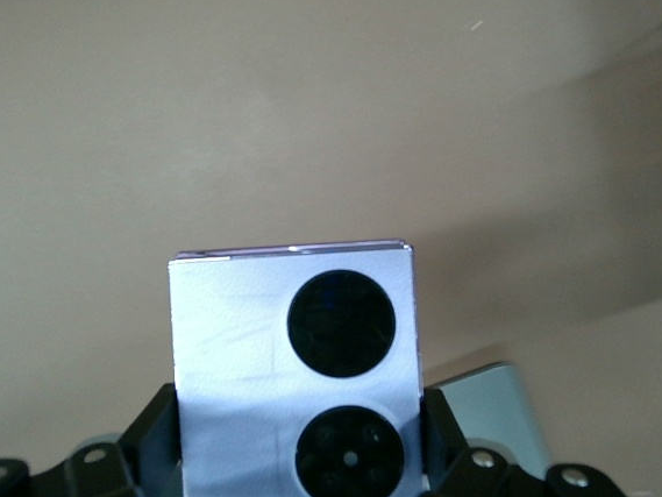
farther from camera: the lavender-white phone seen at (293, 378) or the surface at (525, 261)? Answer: The surface at (525, 261)
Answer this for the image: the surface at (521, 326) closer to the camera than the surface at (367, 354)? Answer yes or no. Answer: No
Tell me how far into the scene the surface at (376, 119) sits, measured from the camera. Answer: 15.6 inches
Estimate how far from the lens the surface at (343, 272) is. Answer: 5.2 inches
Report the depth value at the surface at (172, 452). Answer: 5.5 inches
